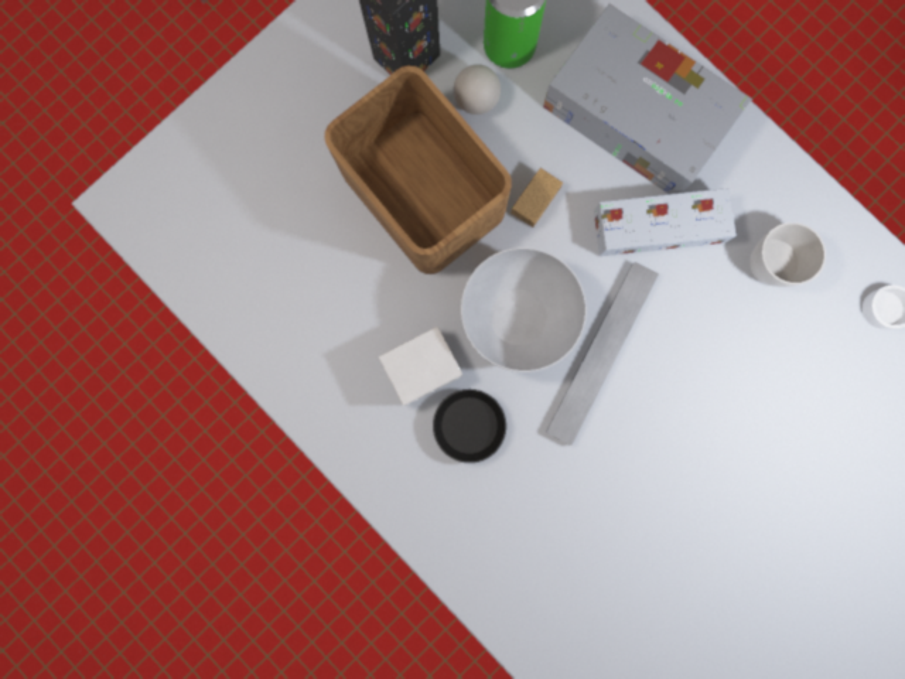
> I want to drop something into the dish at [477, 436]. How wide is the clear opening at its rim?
around 8.1 centimetres
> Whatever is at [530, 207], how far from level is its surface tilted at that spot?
around 0°
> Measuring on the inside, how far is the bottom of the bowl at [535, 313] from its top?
around 6.8 centimetres
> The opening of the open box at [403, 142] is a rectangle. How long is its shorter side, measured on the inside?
around 11.9 centimetres
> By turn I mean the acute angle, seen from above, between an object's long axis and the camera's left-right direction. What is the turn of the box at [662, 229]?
around 6°
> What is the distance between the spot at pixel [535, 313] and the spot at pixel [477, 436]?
around 16.1 centimetres
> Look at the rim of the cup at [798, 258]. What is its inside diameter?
around 6.8 centimetres
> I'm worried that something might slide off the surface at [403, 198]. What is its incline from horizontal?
around 0°
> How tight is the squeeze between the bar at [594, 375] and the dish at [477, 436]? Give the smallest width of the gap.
around 4.7 centimetres
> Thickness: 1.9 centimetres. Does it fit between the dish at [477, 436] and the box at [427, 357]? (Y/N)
N
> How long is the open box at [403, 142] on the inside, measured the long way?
around 16.9 centimetres
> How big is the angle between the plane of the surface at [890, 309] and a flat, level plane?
around 0°
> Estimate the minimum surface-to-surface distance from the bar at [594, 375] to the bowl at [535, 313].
around 3.6 centimetres
